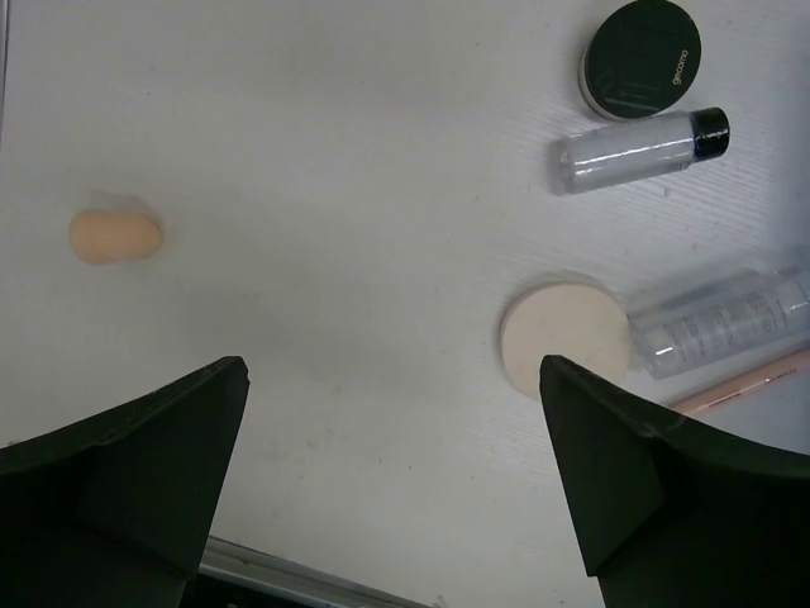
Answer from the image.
- Distance-wise, which is closer to the fingertips: the thin pink pencil or the black round compact?
- The black round compact
